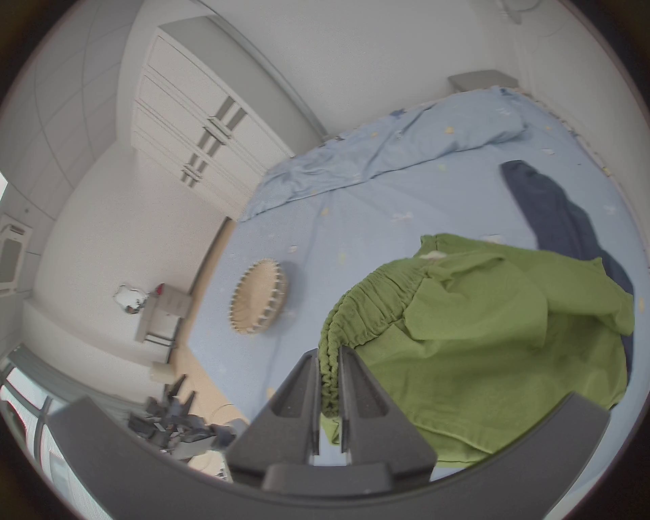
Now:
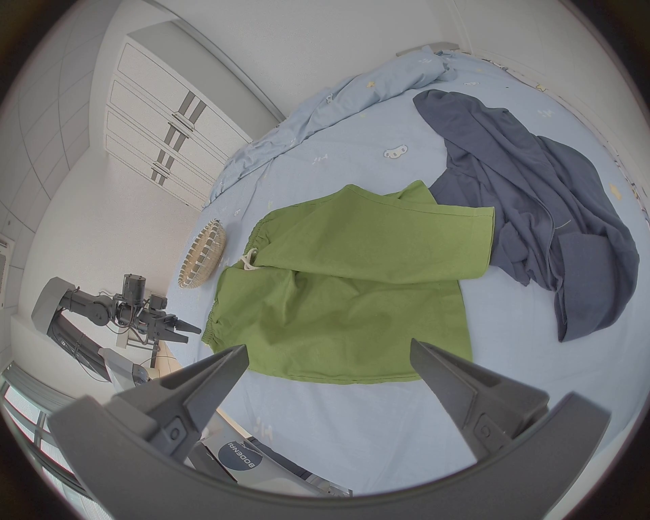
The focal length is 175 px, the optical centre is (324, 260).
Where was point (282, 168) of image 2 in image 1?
[349, 210]
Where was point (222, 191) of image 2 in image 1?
[264, 210]
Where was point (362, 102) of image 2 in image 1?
[440, 148]
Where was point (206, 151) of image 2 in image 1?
[242, 161]
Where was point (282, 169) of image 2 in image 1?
[349, 212]
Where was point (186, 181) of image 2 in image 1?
[218, 188]
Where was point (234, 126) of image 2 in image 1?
[276, 139]
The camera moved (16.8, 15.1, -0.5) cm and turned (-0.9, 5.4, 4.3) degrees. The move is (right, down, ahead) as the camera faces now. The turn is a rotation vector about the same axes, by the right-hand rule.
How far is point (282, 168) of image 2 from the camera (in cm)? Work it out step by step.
Same point in image 1: (349, 210)
Lens distortion: too large to triangulate
Estimated depth ≈ 58.2 cm
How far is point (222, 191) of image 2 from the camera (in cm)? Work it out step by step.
Same point in image 1: (264, 210)
Lens distortion: too large to triangulate
Estimated depth ≈ 98.0 cm
